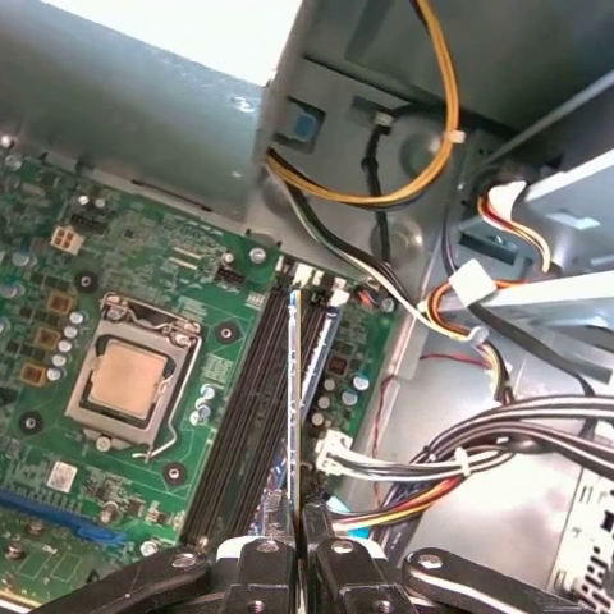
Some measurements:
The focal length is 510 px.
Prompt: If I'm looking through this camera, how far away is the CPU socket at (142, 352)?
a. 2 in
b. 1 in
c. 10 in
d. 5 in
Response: c. 10 in

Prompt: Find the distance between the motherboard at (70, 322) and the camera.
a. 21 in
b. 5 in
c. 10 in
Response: c. 10 in

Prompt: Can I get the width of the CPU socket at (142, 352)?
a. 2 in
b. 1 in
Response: a. 2 in

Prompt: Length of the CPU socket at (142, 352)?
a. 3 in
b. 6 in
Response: a. 3 in

